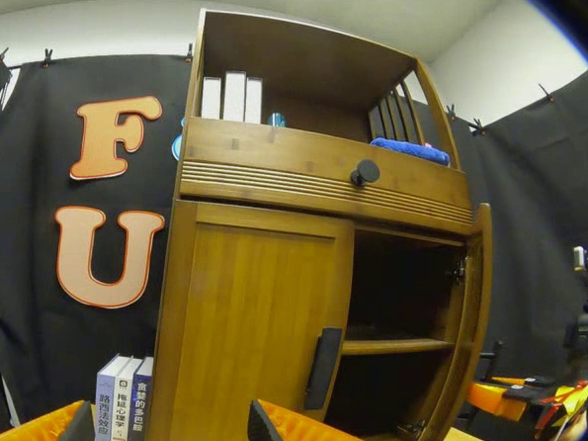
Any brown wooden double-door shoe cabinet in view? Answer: Yep
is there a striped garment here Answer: Nope
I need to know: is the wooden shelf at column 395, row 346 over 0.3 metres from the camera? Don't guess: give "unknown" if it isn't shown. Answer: Yep
